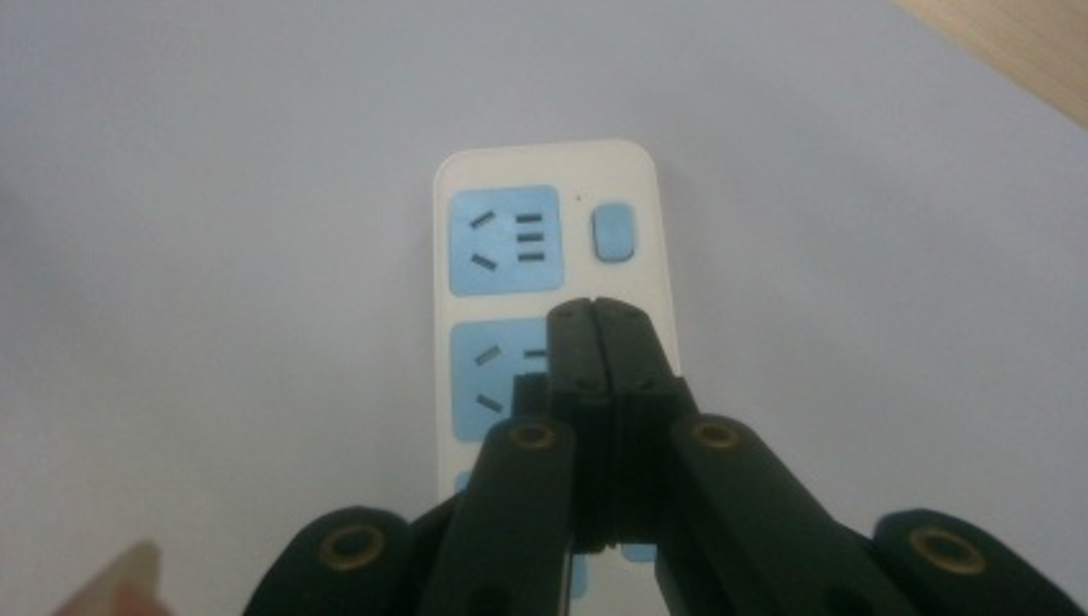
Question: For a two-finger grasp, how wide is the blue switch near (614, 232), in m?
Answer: ~0.014m

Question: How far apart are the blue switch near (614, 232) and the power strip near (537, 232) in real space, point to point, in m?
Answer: ~0.024m

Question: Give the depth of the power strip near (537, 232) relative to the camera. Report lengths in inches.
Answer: ~6.8in

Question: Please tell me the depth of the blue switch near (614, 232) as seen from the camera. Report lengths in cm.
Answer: ~17.2cm

